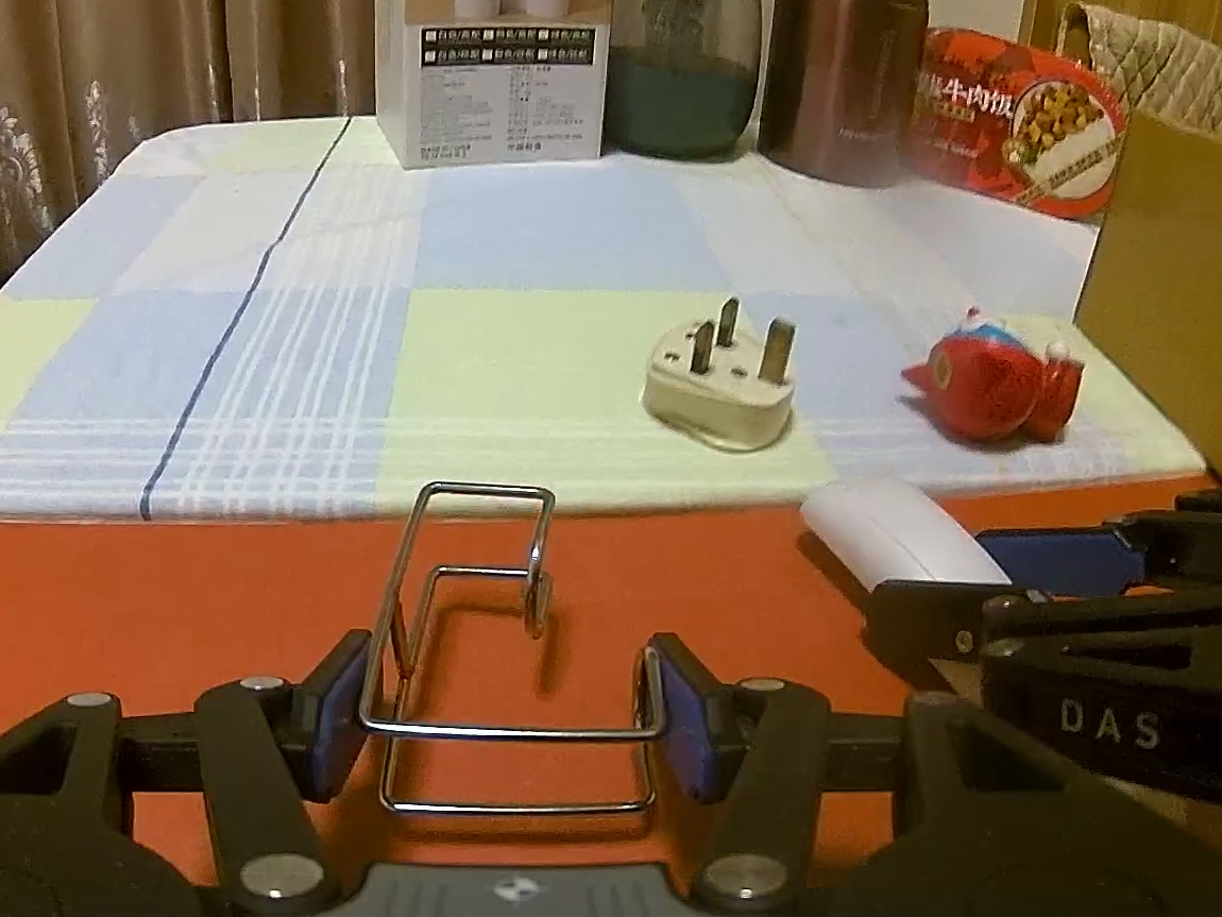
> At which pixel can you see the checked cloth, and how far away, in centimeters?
x=324, y=312, 32.1cm
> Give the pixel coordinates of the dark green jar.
x=686, y=45
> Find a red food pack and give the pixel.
x=1017, y=122
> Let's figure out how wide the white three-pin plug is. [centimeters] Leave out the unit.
5.1
